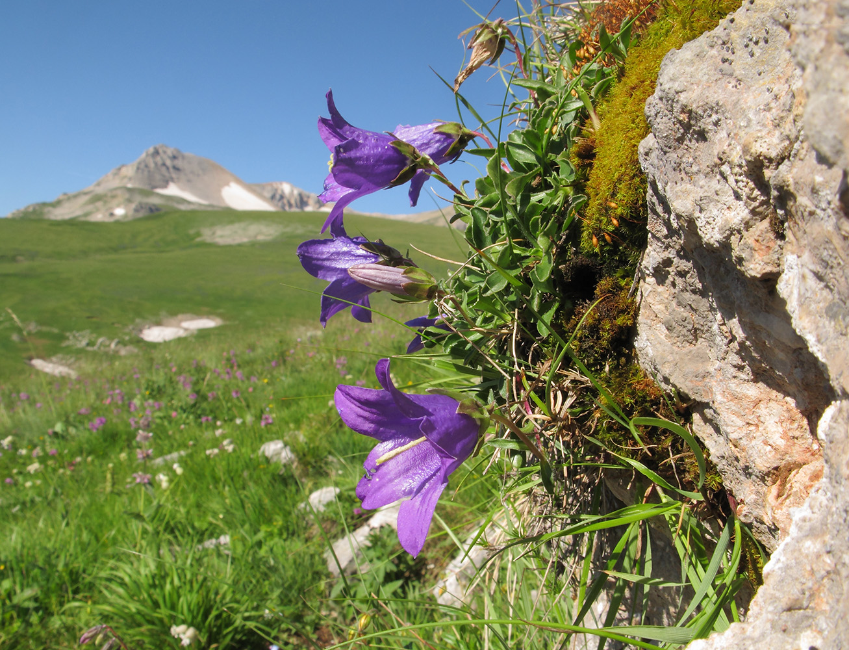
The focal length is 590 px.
Give me the width of the flower bud at (395,279), please. Give it in millimeters. No need to be exact. Answer in JSON. -> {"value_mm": 8}
Measure longest side of the purple bellflower at (406,448). Give it in millimeters. No need to be exact. Answer in JSON. -> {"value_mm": 48}
